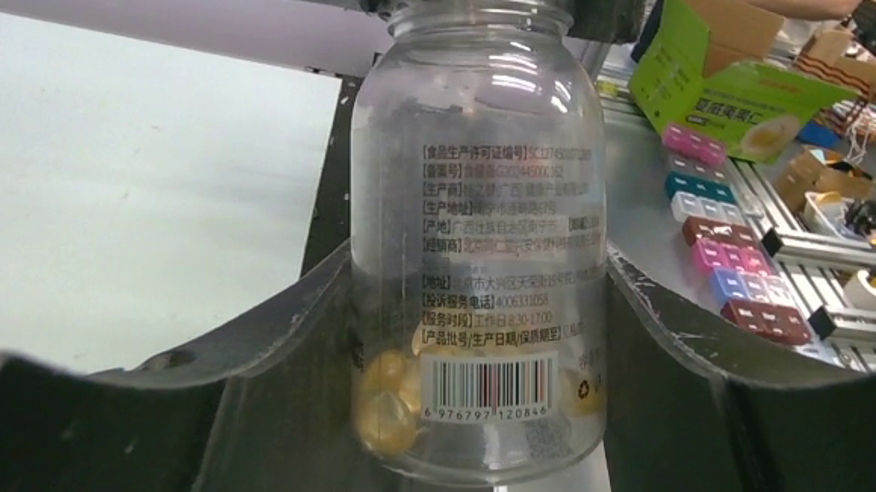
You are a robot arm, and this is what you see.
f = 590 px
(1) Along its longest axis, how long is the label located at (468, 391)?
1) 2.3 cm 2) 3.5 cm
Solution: 1
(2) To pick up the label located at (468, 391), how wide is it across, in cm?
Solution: 1.1 cm
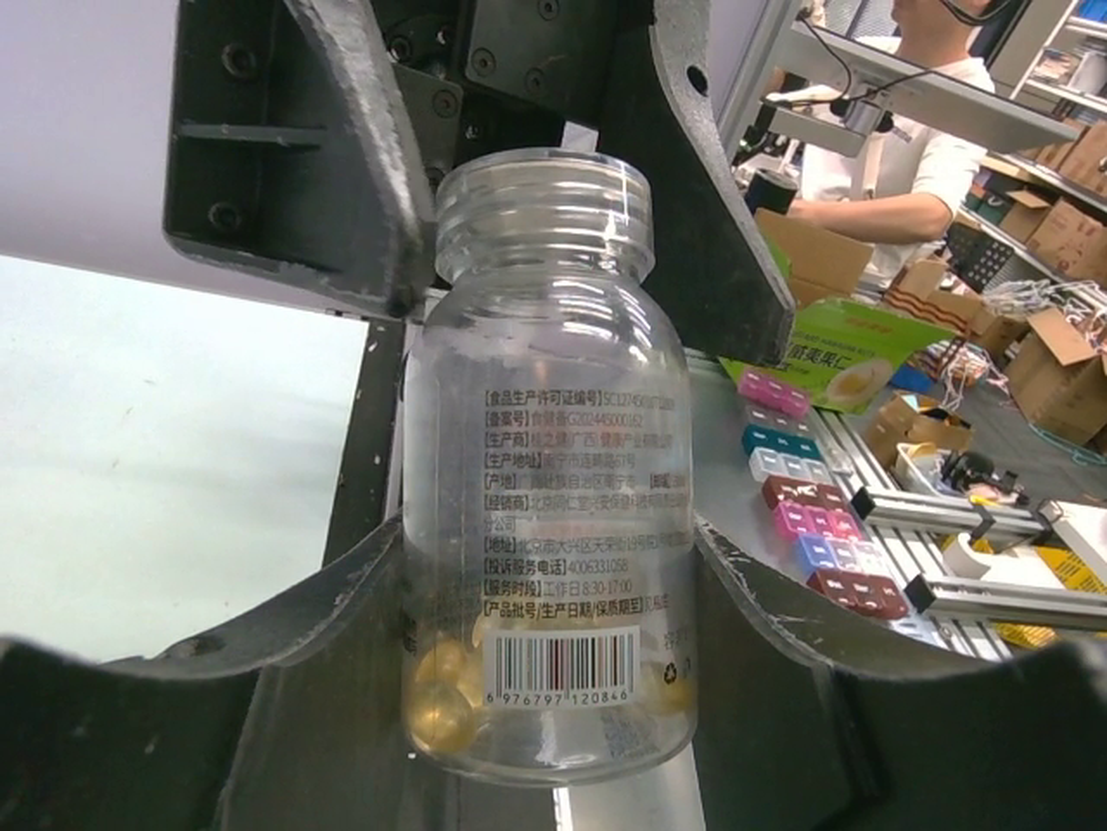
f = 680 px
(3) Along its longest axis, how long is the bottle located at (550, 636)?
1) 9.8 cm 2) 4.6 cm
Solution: 1
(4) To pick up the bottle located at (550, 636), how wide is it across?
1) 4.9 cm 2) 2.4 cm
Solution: 1
